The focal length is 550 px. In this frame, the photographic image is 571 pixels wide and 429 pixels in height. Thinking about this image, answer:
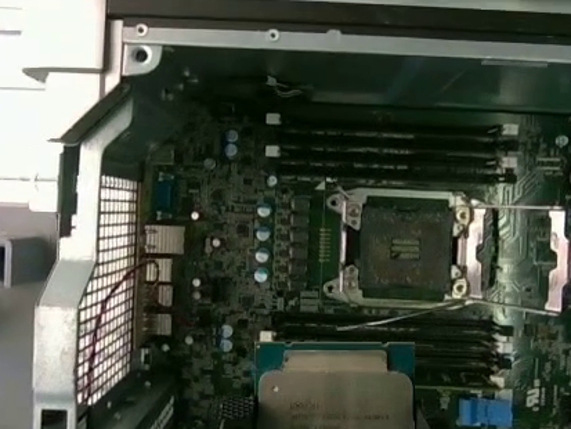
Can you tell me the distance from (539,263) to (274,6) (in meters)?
0.249

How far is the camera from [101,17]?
0.206 metres

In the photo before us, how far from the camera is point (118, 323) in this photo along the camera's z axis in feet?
0.965

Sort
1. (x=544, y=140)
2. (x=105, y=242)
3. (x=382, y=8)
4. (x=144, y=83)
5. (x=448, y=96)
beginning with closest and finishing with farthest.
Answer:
(x=382, y=8)
(x=144, y=83)
(x=105, y=242)
(x=448, y=96)
(x=544, y=140)

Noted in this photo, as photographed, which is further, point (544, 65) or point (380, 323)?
point (380, 323)

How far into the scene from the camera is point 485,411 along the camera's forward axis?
0.348m

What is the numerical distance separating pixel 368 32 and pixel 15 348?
0.318 metres

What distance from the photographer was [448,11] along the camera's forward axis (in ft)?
0.661

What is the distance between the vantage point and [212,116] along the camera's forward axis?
1.164 ft

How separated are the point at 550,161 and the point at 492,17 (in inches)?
7.08

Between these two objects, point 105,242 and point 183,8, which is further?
point 105,242

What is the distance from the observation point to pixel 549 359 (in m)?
0.351

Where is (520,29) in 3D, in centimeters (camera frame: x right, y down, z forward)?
(8.8, -6.9, 20.1)

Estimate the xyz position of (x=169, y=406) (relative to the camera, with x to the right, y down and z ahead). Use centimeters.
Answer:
(-7.0, 11.6, 33.6)

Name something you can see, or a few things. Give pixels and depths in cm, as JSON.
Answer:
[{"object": "cpu", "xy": [335, 421], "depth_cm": 15.0}]

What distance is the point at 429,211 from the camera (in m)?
0.349

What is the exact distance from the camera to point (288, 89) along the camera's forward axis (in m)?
0.325

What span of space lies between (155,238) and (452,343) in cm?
19.8
